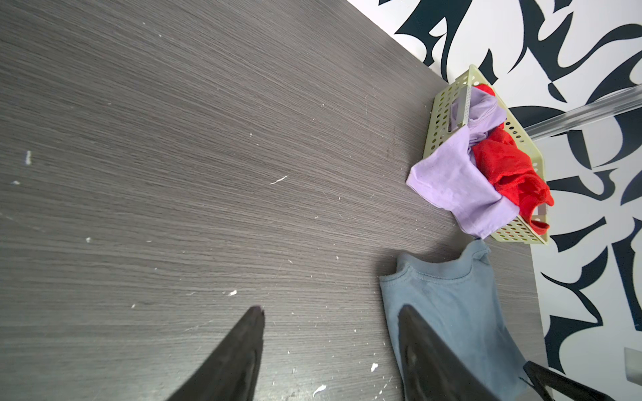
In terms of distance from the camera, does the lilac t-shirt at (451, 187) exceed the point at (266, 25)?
Yep.
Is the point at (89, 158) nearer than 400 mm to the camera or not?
Yep.
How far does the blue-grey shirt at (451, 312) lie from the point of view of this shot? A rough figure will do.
The blue-grey shirt at (451, 312) has a depth from the camera of 347 mm.
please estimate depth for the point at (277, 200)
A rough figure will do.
The point at (277, 200) lies at roughly 253 mm from the camera.
